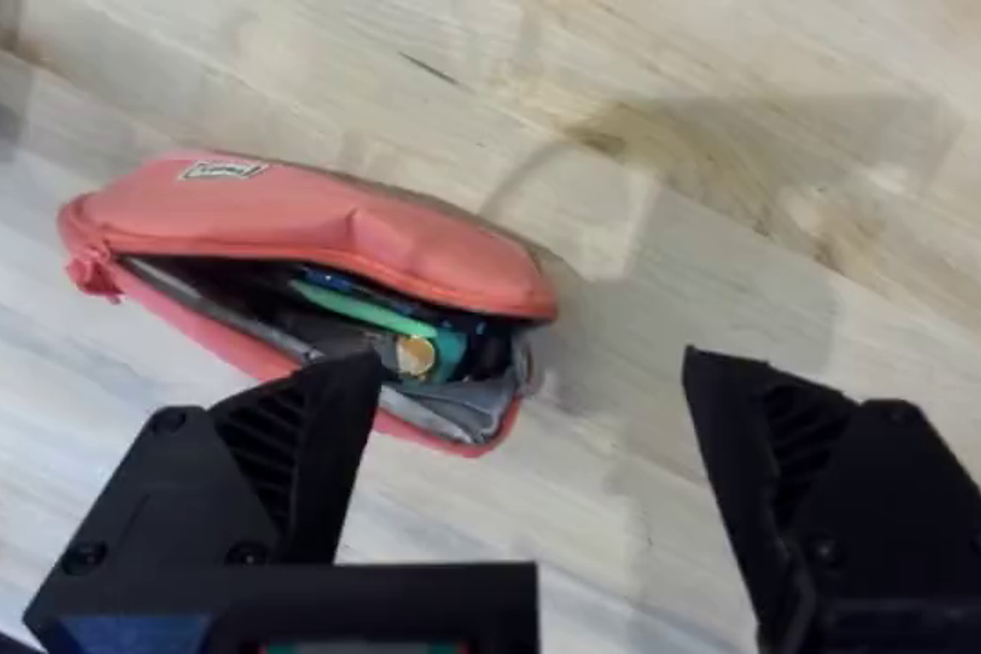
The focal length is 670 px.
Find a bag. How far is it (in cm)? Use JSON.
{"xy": [175, 247], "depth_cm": 27.4}
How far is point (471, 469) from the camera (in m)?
0.385
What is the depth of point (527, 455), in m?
0.380
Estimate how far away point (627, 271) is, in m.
0.350
